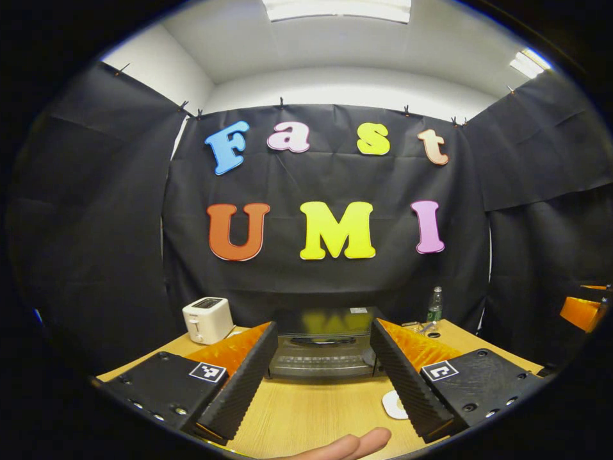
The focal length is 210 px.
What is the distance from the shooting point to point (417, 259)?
2.847ft

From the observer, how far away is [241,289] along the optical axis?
877 mm

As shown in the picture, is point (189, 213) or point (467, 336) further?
point (189, 213)

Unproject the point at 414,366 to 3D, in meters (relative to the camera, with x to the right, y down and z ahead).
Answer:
(0.051, 0.077, 0.069)

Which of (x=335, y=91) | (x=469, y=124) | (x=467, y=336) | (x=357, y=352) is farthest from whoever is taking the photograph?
(x=335, y=91)

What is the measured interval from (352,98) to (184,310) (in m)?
1.65

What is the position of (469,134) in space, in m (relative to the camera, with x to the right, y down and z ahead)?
(1.078, -0.764, 0.910)

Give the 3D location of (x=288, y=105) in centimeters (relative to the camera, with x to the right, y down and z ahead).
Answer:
(-13.4, -89.2, 106.9)

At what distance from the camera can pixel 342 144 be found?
1.01 meters

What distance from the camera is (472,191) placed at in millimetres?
886

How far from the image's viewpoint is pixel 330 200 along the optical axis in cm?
95.3

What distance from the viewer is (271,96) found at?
117.2 centimetres

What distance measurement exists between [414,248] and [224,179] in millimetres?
1031

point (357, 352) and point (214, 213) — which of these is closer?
point (357, 352)

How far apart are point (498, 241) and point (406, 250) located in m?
0.59

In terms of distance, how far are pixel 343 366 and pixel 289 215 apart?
73.2 cm

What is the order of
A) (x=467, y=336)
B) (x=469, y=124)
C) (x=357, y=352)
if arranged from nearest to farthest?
(x=357, y=352) < (x=467, y=336) < (x=469, y=124)

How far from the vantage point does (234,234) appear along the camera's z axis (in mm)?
929

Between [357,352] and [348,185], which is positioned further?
[348,185]

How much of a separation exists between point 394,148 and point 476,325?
4.252ft

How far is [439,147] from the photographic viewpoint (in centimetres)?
95.1

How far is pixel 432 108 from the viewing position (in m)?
1.04

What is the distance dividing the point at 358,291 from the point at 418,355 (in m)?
0.84
